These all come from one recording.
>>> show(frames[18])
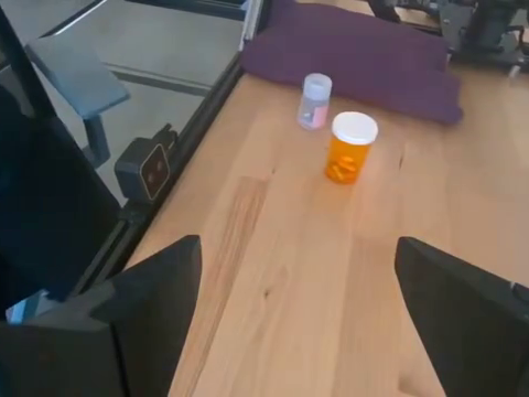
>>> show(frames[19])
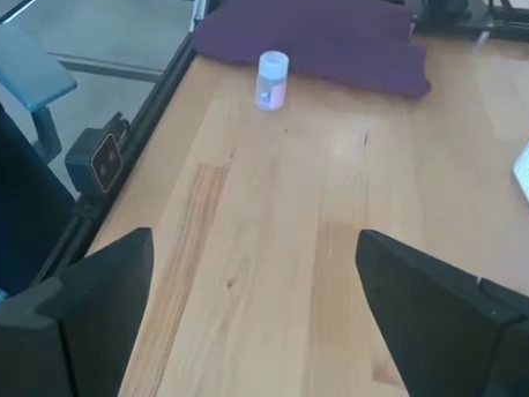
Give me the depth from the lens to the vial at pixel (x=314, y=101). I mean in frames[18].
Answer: The photo places the vial at pixel (x=314, y=101) at a depth of 41.6 centimeters.
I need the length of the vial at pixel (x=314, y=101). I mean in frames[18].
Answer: Based on the photo, the length of the vial at pixel (x=314, y=101) is estimated at 6.7 centimeters.
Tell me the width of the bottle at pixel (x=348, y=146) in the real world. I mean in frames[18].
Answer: The width of the bottle at pixel (x=348, y=146) is 3.9 centimeters.
